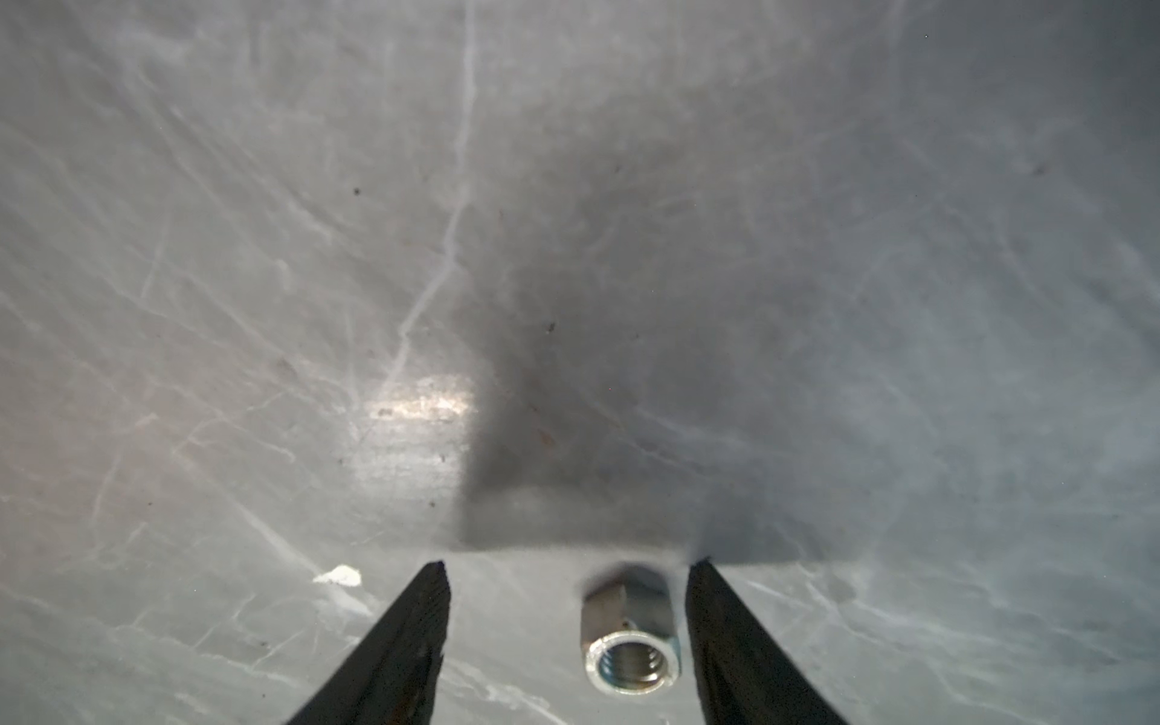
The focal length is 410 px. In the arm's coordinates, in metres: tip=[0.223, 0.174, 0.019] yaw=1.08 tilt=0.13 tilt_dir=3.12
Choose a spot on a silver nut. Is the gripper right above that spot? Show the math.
Silver nut: at (632, 634)
Going straight down, the gripper lands at: (573, 553)
Error right in the picture ≈ 0.015 m
Error up in the picture ≈ -0.011 m
Picture right, in the arm's axes = (cos(yaw), sin(yaw)) = (cos(1.08), sin(1.08)) = (0.471, 0.882)
Picture up, in the arm's axes = (-sin(yaw), cos(yaw)) = (-0.882, 0.471)
Move = error right × picture right + error up × picture up = 0.015 × (0.471, 0.882) + (-0.011) × (-0.882, 0.471) = (0.017, 0.008) m
New position = tip + move = (0.223, 0.174) + (0.017, 0.008) = (0.240, 0.182) m
Distance to move = √(0.017² + 0.008²) = 0.019 m
Lined up (within 0.02 m)? 0.019 < 0.02, so yes
